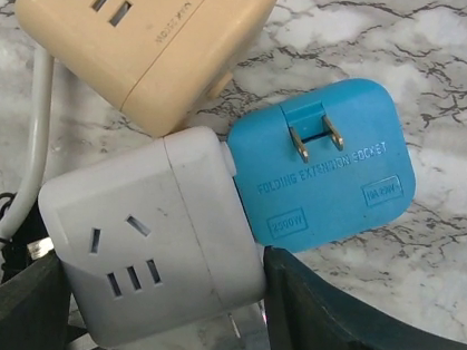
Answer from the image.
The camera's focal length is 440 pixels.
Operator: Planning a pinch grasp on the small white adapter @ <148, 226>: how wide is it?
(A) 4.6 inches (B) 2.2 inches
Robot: B
